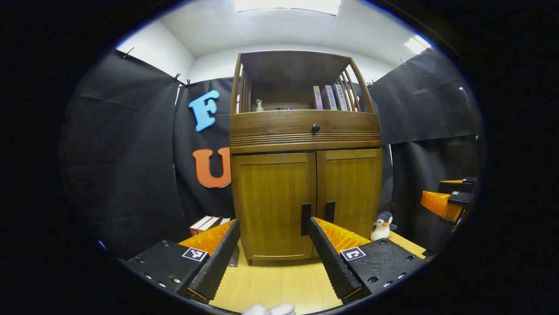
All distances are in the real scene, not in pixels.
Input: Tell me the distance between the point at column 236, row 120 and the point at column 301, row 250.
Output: 59.0 centimeters
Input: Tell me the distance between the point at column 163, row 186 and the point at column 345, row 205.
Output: 95.4 centimeters
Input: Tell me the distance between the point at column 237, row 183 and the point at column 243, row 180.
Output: 2.2 centimeters
